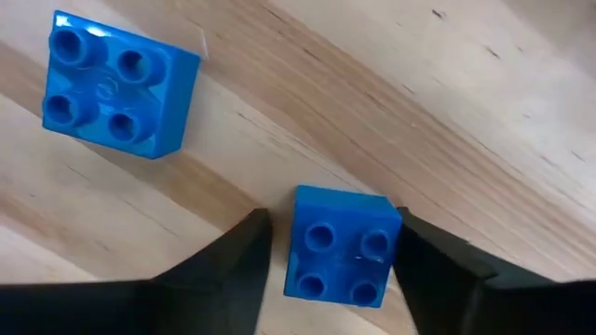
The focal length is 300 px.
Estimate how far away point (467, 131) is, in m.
0.100
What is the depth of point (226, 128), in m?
0.098
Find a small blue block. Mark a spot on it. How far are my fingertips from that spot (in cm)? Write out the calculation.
Where the fingertips would meet: pixel (333, 220), depth ≈ 10.9 cm
Small blue block: pixel (121, 75), depth ≈ 7.4 cm
Ahead = object depth − fingertip depth = 7.4 − 10.9 = -3.5 cm
Right of the fingertips ≈ -5.5 cm
Down from the fingertips ≈ -4.1 cm
Distance = √(ahead² + right² + down²) = √((-3.5)² + (-5.5)² + (-4.1)²) = 7.7 cm
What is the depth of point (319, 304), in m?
0.114
